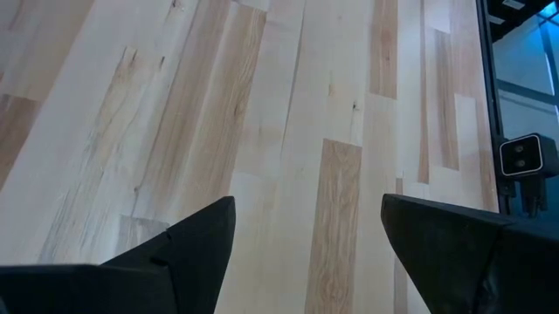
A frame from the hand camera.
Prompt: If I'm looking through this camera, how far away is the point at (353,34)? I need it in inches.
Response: Looks like 14.6in.

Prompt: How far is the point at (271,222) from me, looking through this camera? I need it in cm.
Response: I'd say 27.1cm.

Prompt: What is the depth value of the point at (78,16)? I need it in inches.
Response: I'd estimate 11.1in.

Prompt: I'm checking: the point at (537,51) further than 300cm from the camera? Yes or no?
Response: no

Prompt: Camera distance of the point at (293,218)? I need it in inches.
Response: About 10.9in.

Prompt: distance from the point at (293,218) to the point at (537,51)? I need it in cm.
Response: It's about 266.3cm.

